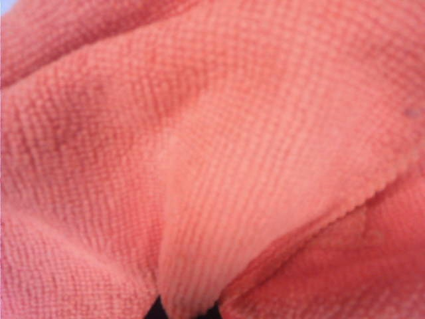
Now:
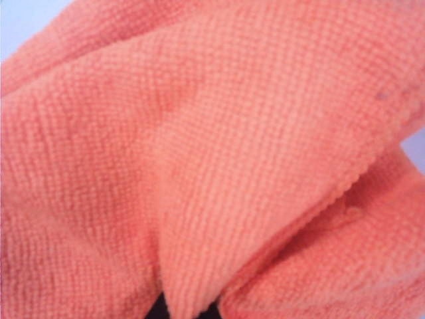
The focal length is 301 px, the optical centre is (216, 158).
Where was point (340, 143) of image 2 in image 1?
moved
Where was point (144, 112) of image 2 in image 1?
moved
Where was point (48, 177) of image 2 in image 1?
moved
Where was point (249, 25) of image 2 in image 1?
moved
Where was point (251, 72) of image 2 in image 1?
moved
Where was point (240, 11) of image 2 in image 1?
moved
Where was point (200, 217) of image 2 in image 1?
moved
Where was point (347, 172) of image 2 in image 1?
moved
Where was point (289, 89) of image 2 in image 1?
moved
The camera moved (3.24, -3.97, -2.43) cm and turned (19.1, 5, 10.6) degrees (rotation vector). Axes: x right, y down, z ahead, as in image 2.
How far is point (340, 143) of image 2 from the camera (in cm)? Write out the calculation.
In image 1: it moved, so can't triangulate
Depth by eye: about 7.5 cm
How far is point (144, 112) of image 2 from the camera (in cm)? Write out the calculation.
In image 1: it moved, so can't triangulate
Depth by eye: about 8.4 cm
